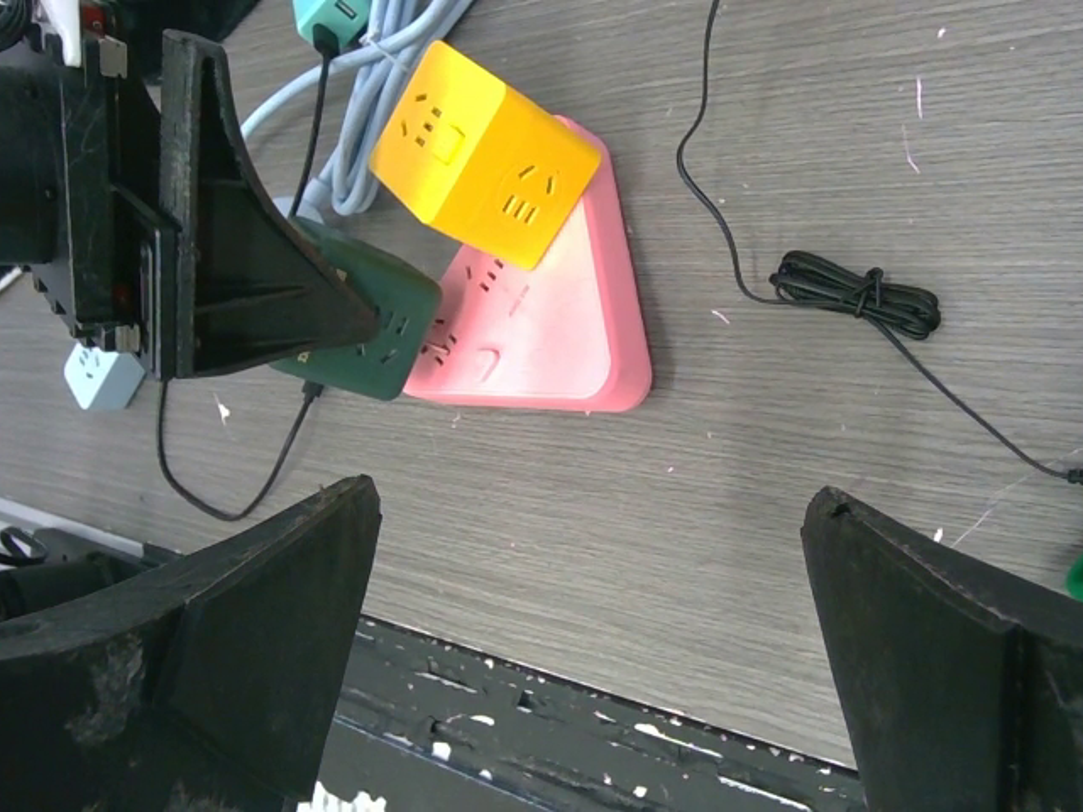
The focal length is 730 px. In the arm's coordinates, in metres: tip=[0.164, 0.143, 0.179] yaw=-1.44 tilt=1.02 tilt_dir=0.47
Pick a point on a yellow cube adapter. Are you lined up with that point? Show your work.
Yellow cube adapter: at (483, 164)
Going straight down, the gripper lands at: (792, 481)
Error right in the image: about -0.088 m
Error up in the image: about 0.118 m
Image right, in the arm's axes = (cos(yaw), sin(yaw)) = (cos(-1.44), sin(-1.44)) = (0.130, -0.991)
Image up, in the arm's axes = (-sin(yaw), cos(yaw)) = (0.991, 0.130)
Move = error right * image right + error up * image up = -0.088 * (0.130, -0.991) + 0.118 * (0.991, 0.130) = (0.105, 0.103) m
Goal = tip + move = (0.164, 0.143) + (0.105, 0.103) = (0.269, 0.246) m
Distance to move = sqrt(0.105^2 + 0.103^2) = 0.147 m
Lined up (within 0.02 m)? 0.147 >= 0.02, so no
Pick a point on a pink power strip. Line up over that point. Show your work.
Pink power strip: at (533, 345)
Going straight down, the gripper lands at: (792, 481)
Error right in the image: about -0.097 m
Error up in the image: about 0.058 m
Image right, in the arm's axes = (cos(yaw), sin(yaw)) = (cos(-1.44), sin(-1.44)) = (0.130, -0.991)
Image up, in the arm's axes = (-sin(yaw), cos(yaw)) = (0.991, 0.130)
Move = error right * image right + error up * image up = -0.097 * (0.130, -0.991) + 0.058 * (0.991, 0.130) = (0.045, 0.104) m
Goal = tip + move = (0.164, 0.143) + (0.045, 0.104) = (0.209, 0.247) m
Distance to move = sqrt(0.045^2 + 0.104^2) = 0.113 m
Lined up before the move (within 0.02 m)? 0.113 >= 0.02, so no
